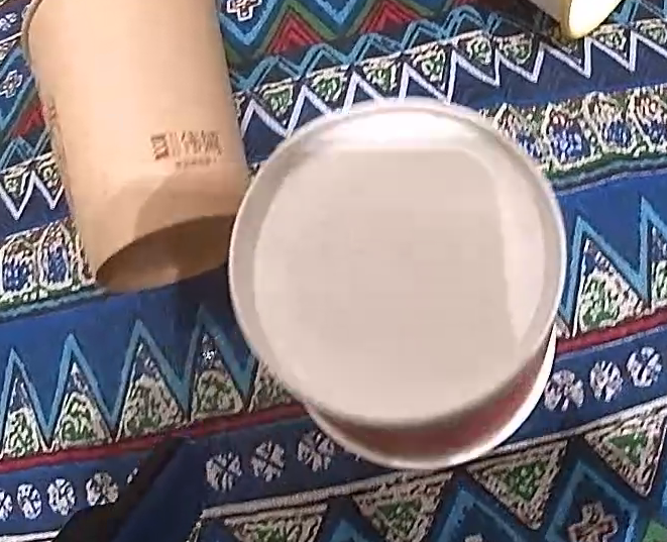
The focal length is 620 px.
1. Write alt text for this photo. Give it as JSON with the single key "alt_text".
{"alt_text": "A tan cylinder and a round, pale-topped container side by side on a colourful zigzag-patterned cloth"}
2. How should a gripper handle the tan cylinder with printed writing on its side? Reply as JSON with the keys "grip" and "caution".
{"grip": "Close gently around the sides of the cylinder", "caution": "Use light force in case the wall dents, and avoid bumping the round object beside it"}
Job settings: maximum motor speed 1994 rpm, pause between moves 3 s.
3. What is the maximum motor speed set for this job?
1994 rpm
4. Check whether the point at 397,279 lies at a greater depth than the spot at pixel 619,301. Answer yes or no.
no
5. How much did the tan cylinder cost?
Can't tell from the photo.
